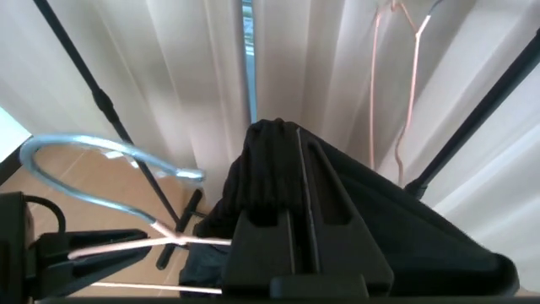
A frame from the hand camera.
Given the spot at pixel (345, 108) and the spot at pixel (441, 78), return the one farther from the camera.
The spot at pixel (345, 108).

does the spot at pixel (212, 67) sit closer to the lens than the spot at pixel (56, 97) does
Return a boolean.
True

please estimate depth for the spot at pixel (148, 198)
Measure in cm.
Approx. 142.8 centimeters.

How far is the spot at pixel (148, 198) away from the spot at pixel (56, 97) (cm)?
Approx. 65.7 centimeters.

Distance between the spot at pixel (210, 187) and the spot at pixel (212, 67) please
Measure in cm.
Approx. 69.5 centimeters.

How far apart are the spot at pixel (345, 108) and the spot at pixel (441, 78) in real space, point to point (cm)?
Approx. 23.3 centimeters.

